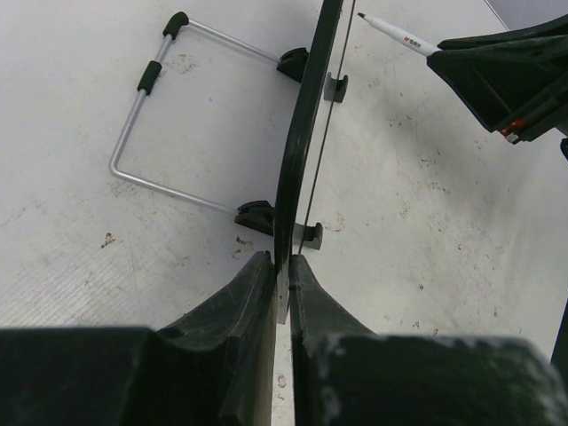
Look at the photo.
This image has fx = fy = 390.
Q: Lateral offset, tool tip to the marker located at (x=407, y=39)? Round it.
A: 4 inches right
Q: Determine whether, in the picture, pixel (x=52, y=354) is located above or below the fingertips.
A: Below
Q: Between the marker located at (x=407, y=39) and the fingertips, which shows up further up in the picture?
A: The marker located at (x=407, y=39)
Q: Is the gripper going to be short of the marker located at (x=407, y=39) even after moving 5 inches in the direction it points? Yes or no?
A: Yes
